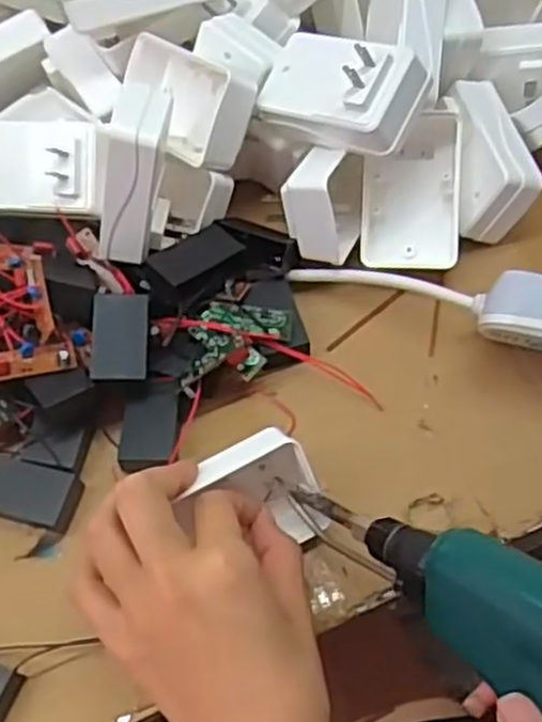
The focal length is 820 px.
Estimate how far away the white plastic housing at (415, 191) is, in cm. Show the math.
Opposite edges: (427, 112), (427, 270)
Actual span ≈ 9.4 cm
Span in pixels = 270 - 112 = 158 px
Distance from the camera = focal length × actual span / span in pixels = 820 × 9.4 / 158 = 48.8 cm
